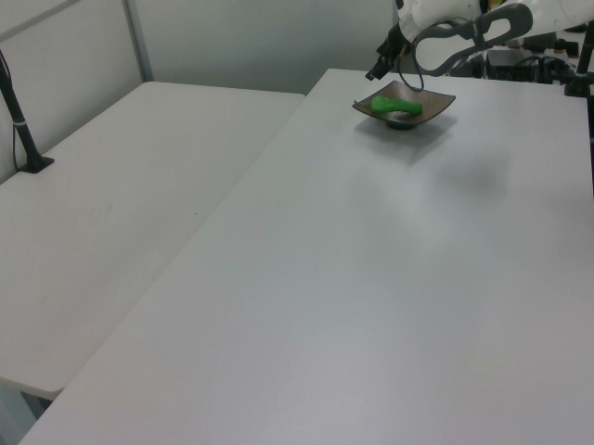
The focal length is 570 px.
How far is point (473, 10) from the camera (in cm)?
118.5
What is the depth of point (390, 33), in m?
1.353
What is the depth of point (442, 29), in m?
1.166
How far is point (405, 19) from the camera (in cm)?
129.0
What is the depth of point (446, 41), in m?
1.142
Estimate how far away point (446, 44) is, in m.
1.144
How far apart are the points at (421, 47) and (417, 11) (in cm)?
12.8
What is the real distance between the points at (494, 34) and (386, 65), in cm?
33.2
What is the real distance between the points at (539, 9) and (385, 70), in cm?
42.1
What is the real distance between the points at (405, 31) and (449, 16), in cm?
11.7
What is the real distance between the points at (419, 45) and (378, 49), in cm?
31.5
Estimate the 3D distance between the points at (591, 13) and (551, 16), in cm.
6.5
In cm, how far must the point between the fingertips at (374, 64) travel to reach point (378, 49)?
4.5
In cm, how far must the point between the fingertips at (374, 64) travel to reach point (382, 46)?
5.0
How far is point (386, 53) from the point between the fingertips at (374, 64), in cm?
9.1
